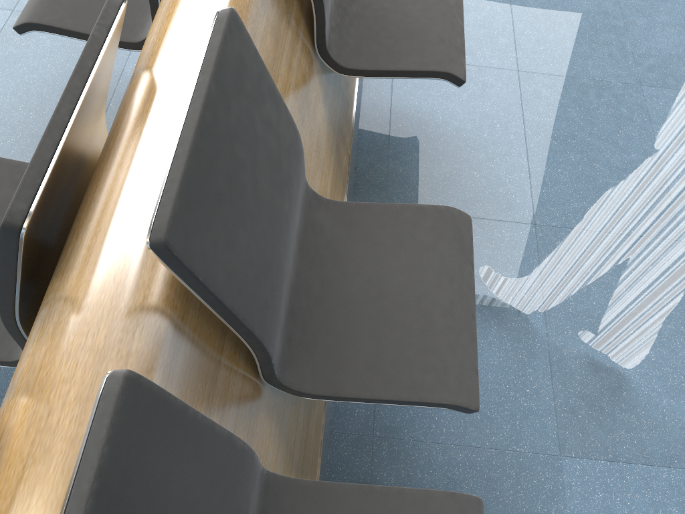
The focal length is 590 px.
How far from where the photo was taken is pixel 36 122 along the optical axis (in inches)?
78.7

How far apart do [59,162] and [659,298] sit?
51.7 inches

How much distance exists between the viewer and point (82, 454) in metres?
0.62

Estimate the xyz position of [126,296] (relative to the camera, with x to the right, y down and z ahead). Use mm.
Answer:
(-302, 56, 828)

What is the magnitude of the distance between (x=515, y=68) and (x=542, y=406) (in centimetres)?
136

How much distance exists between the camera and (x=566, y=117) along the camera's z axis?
221 centimetres

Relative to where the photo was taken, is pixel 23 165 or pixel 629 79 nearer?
pixel 23 165

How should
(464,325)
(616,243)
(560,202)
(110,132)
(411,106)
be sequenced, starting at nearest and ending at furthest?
(110,132)
(464,325)
(616,243)
(560,202)
(411,106)

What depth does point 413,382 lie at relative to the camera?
1.19 metres

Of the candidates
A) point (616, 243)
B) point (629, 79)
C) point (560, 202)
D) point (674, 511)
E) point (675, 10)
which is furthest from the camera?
point (675, 10)

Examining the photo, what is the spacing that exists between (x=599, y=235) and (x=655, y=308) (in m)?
0.25

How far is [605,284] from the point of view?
183cm

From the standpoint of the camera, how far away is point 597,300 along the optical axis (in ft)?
5.92

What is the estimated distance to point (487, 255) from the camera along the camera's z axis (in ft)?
6.09

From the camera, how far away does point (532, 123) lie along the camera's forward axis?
2.18m

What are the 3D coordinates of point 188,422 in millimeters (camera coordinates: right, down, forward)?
(-197, 212, 760)

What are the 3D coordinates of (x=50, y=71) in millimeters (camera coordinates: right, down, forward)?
(-1047, -663, 2126)

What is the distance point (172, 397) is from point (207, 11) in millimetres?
778

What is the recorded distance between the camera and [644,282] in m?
1.41

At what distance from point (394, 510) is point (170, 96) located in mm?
834

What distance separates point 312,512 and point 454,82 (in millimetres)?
1215

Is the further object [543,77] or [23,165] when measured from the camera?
[543,77]

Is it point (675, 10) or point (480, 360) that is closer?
point (480, 360)
